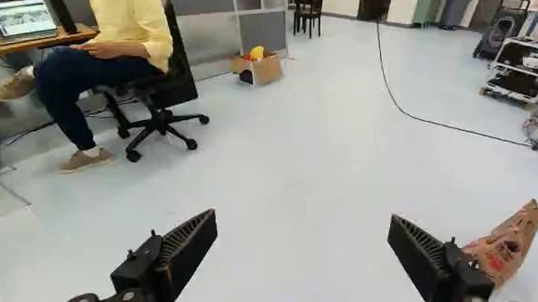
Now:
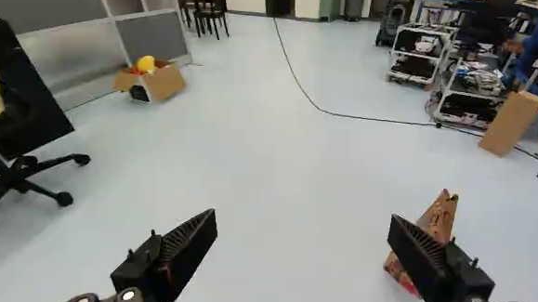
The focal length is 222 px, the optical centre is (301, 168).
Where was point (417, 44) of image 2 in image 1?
[525, 59]
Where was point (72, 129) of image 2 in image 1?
[197, 96]
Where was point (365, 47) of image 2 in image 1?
[461, 58]
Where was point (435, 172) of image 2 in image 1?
[522, 192]
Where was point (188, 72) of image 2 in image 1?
[284, 64]
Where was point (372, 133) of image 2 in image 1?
[455, 142]
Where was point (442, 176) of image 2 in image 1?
[530, 197]
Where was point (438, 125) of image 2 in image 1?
[534, 148]
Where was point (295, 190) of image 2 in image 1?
[368, 178]
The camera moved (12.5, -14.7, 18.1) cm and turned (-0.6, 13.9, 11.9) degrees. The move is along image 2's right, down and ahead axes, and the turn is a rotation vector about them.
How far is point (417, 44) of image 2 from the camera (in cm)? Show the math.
Same point in image 1: (525, 59)
Lens distortion: too large to triangulate
Estimated depth ≈ 227.9 cm
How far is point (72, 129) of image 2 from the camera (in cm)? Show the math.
Same point in image 1: (197, 96)
Lens distortion: too large to triangulate
Estimated depth ≈ 174.2 cm
